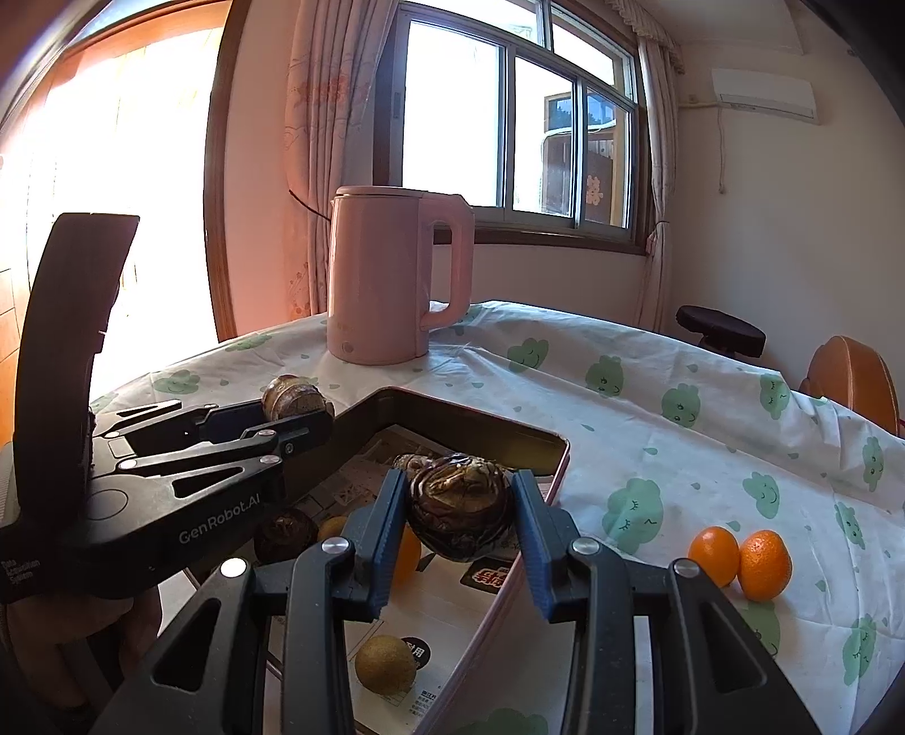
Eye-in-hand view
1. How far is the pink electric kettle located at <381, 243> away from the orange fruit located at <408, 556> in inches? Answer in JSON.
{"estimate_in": 12.8}
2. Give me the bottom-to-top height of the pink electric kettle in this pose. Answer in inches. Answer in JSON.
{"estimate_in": 7.6}
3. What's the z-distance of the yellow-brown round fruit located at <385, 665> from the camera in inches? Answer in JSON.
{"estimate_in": 4.0}
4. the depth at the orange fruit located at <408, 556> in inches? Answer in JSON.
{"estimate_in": 6.2}
